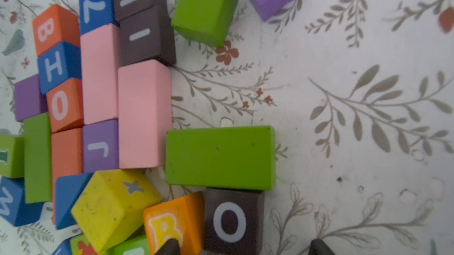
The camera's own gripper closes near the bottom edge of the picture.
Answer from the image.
Input: From the wrist cam's point of view, where is the pink bar at (101, 40) relative to the gripper's aim, horizontally and vertically? Answer in a sentence.
Output: Aiming the tool tip at the pink bar at (101, 40) without moving forward requires 9.7 cm to the left and 8.7 cm up.
Input: Sideways adjustment for the green block at (226, 157)? Answer in a sentence.
Output: The lateral move that lines the hand up with the green block at (226, 157) is 1.0 cm to the left.
Input: In this wrist-cam shot, should you move up or down to point straight at the green block at (226, 157)? Answer in a sentence.
Output: To aim directly at the green block at (226, 157), the end effector must shift, in its own camera frame, up.
